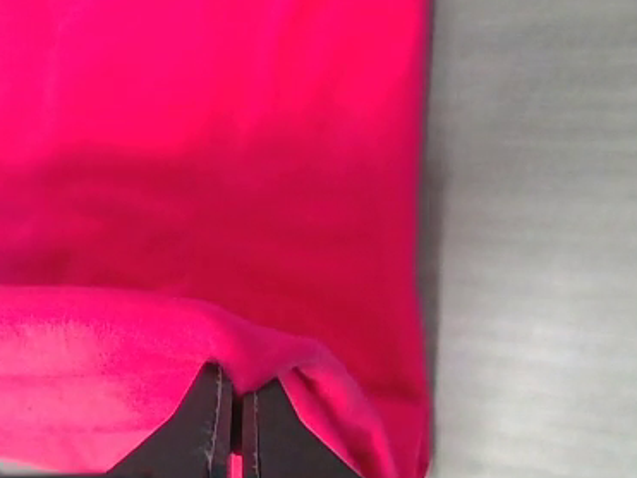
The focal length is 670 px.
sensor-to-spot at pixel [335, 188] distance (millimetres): 256
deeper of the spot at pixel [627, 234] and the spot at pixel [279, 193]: spot at pixel [279, 193]
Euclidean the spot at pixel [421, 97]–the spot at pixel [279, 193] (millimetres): 65
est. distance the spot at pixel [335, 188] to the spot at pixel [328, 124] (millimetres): 23
